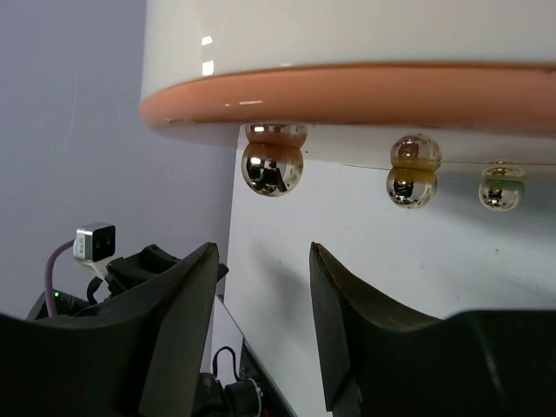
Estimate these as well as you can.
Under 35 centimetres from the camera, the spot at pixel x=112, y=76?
No
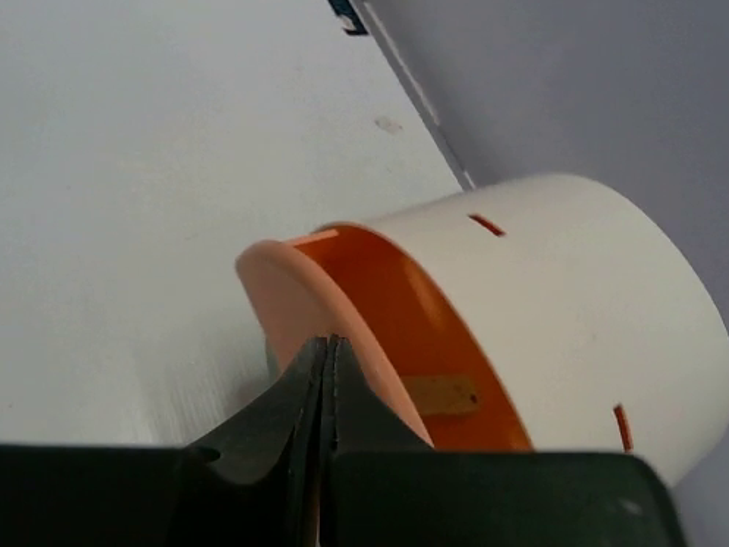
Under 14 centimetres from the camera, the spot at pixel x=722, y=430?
No
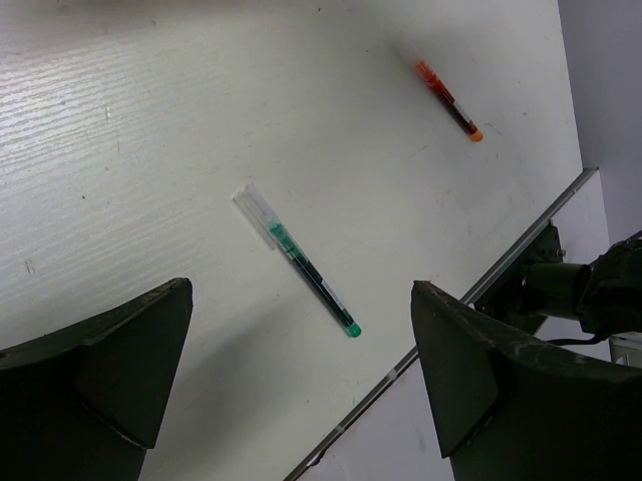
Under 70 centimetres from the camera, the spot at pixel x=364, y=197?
Yes
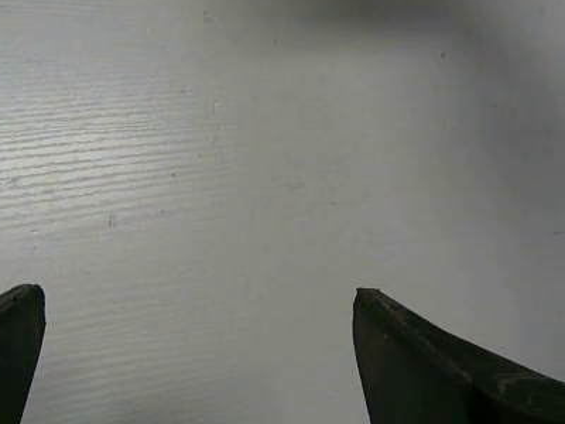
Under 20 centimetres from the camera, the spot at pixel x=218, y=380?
No
